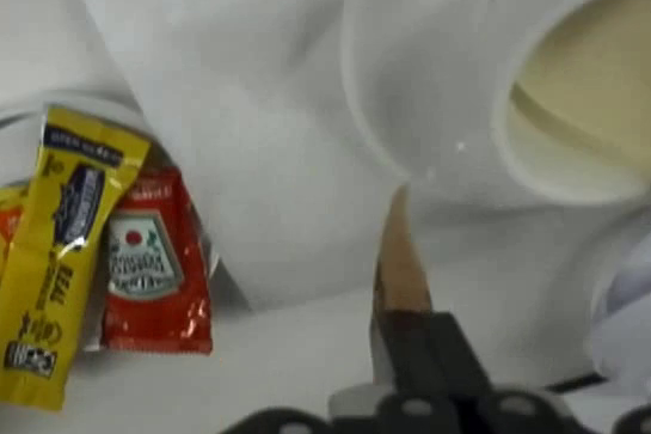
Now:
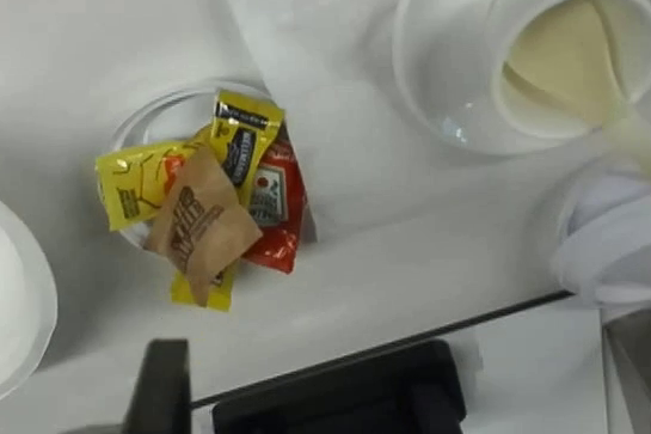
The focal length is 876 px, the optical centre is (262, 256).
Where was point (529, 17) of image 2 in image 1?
[555, 16]
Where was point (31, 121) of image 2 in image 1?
out of view
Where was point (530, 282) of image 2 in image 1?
[550, 364]
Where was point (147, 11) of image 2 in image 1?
out of view
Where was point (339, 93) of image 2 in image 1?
[268, 128]
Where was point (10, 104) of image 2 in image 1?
out of view
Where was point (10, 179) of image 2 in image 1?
out of view
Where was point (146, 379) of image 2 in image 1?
on the gripper
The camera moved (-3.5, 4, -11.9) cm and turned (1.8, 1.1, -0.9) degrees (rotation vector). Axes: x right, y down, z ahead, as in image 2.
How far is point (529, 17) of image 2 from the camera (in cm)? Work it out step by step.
Match in image 1: (555, 16)
Lens distortion: small
Without the rotation = (555, 16) rotated by (-1.8, -1.1, 0.9) degrees = (538, 51)
Disparity in y = 51 - 17 = 34 px
Pixels from centre = 51 - 256 = -205 px
Depth = (focal length × move down - pixels from centre × move ahead) / disparity = (876 × 4 - (-205) × (-11.9)) / 34 = (3504 - 2439.5) / 34 = 1064.5 / 34 = 31.3 cm
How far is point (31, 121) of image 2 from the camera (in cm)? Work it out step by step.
Match in image 1: out of view, so can't triangulate
Depth by eye ≈ 36.8 cm
